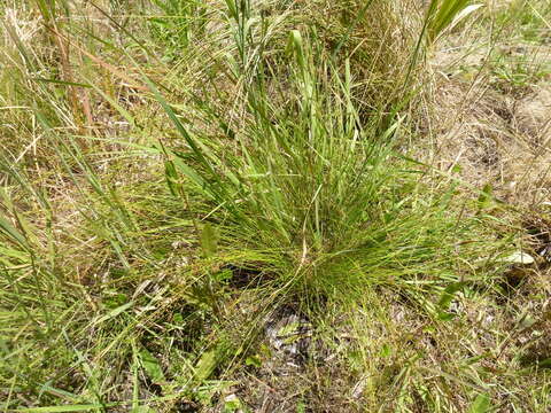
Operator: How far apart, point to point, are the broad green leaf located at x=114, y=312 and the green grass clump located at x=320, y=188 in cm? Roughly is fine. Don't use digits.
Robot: thirty-four centimetres
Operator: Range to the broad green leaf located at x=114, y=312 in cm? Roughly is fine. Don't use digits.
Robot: eighty-three centimetres
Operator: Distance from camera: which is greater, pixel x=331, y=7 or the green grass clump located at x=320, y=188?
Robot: pixel x=331, y=7
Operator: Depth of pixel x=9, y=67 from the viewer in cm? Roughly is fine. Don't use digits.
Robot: one hundred two centimetres
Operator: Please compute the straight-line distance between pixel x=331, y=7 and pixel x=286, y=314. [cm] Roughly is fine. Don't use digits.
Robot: fifty-three centimetres
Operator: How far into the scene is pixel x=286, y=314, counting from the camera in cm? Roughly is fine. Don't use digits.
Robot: ninety-one centimetres
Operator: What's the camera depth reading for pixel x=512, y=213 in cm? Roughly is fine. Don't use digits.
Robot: ninety-eight centimetres
